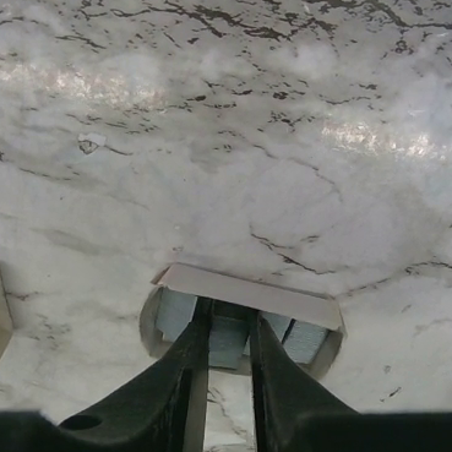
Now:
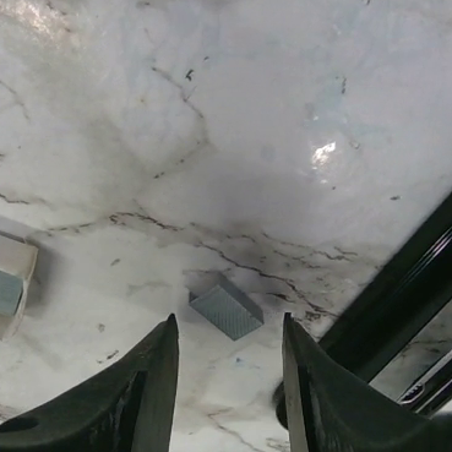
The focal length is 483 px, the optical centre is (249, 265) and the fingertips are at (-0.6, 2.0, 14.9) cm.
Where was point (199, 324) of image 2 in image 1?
out of view
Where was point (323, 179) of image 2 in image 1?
out of view
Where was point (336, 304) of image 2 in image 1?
out of view
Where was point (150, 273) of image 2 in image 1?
[437, 312]
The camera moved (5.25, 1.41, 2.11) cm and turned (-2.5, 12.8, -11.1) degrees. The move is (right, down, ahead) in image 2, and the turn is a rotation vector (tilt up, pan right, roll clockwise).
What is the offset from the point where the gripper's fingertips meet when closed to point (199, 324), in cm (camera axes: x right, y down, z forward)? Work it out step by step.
In image 1: out of view, so can't triangulate
Depth: about 16.2 cm
Right of the camera = (x - centre x) * depth / focal length = (199 - 249) * 16.2 / 483 = -1.7 cm
Down from the camera = (y - centre y) * depth / focal length = (324 - 265) * 16.2 / 483 = 2.0 cm
Offset = (right, down, depth) - fingertips = (-1.7, 2.0, 16.2) - (-0.6, 2.0, 14.9) = (-1.1, 0.0, 1.3) cm
Between the fingers? maybe
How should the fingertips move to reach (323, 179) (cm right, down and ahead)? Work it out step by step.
In image 1: out of view, so can't triangulate
Depth: about 12.9 cm
Right of the camera = (x - centre x) * depth / focal length = (323 - 249) * 12.9 / 483 = 2.0 cm
Down from the camera = (y - centre y) * depth / focal length = (179 - 265) * 12.9 / 483 = -2.3 cm
Offset = (right, down, depth) - fingertips = (2.0, -2.3, 12.9) - (-0.6, 2.0, 14.9) = (2.6, -4.3, -2.0) cm
Between the fingers? no
